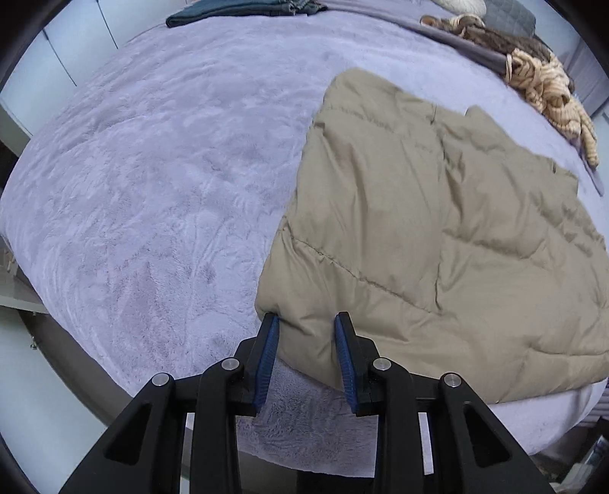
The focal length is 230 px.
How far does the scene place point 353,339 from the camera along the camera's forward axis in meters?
0.094

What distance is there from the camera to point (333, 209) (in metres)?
0.134

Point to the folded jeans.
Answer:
(243,7)

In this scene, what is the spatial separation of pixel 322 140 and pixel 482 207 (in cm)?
12.9

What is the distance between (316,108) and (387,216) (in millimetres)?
188

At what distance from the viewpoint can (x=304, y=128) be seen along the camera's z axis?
0.227 meters

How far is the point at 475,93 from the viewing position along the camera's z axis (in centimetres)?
29.5

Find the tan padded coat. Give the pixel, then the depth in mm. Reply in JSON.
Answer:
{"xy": [437, 236], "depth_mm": 140}

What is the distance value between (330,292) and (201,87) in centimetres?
34.4

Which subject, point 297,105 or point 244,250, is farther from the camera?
point 297,105

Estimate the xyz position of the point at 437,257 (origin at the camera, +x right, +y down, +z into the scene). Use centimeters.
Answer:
(8.6, -0.2, 13.7)

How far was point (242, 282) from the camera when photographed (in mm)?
173

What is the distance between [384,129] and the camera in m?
0.158

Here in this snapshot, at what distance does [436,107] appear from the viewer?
0.188m

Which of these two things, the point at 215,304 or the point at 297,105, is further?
the point at 297,105

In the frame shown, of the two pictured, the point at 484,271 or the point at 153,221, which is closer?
the point at 484,271

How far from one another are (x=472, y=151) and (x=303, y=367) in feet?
0.736

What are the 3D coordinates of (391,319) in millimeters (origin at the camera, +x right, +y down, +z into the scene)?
(48, 34, 124)

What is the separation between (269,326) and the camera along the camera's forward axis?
11.0cm

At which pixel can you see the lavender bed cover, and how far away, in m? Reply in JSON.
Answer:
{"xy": [152, 182], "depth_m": 0.195}
